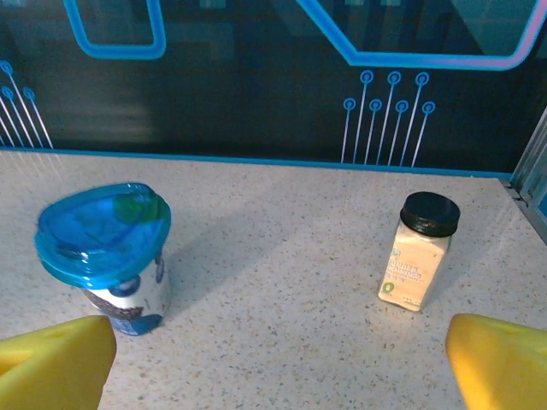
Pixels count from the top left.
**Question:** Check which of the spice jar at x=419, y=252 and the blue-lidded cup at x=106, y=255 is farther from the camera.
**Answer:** spice jar

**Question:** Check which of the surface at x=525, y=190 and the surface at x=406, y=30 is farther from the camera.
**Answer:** surface at x=525, y=190

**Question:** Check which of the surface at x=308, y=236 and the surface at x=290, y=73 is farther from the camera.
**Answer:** surface at x=290, y=73

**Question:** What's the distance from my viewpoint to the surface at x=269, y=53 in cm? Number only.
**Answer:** 45.1

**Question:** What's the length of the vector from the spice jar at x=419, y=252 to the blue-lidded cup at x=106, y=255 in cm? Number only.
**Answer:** 23.0

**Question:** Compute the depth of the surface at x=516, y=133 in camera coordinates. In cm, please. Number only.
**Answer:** 47.5

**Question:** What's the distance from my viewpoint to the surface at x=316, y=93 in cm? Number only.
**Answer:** 47.6

